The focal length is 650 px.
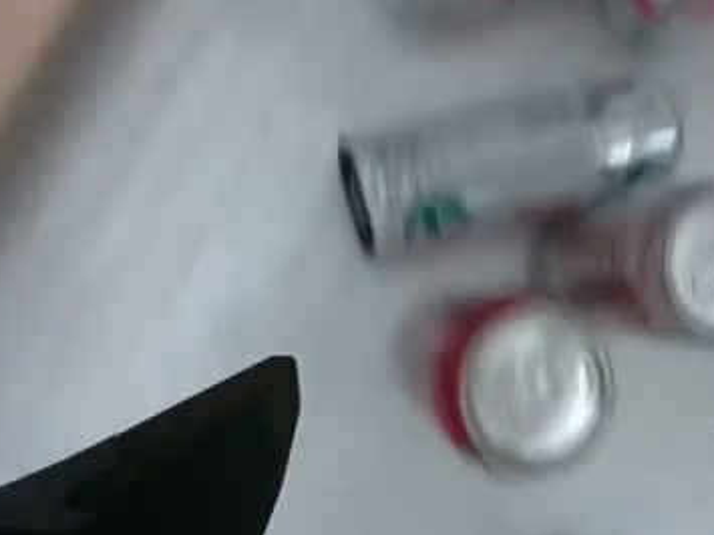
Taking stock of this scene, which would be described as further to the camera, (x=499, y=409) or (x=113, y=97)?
(x=113, y=97)

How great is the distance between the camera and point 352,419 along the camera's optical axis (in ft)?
1.05

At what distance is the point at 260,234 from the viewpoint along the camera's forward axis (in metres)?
0.32

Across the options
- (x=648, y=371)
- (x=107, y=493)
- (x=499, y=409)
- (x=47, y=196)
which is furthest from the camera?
(x=648, y=371)

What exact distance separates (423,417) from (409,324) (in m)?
0.05

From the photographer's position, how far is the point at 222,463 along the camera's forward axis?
0.274ft

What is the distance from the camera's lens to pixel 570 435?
8.05 inches

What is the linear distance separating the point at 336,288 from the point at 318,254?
19mm

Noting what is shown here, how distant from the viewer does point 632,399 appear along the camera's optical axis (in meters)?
0.34

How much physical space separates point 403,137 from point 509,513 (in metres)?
0.20

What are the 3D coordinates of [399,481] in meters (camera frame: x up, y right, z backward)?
(-0.106, 0.022, -0.323)

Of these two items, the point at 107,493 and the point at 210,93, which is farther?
the point at 210,93

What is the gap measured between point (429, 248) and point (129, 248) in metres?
0.14

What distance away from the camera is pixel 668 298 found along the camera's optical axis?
21.5cm

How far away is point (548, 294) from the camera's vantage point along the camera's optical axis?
327 mm

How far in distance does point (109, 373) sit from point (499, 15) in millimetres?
260

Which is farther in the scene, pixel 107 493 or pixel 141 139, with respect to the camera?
pixel 141 139

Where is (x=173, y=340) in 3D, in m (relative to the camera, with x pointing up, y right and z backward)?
(-0.034, -0.082, -0.314)

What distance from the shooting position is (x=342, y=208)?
32.5 centimetres

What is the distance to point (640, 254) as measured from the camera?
8.89 inches

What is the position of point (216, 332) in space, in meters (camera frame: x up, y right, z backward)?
(-0.031, -0.064, -0.317)

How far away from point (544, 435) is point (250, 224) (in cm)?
17.6

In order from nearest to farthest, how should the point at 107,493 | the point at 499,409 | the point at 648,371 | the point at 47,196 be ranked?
the point at 107,493 → the point at 499,409 → the point at 47,196 → the point at 648,371
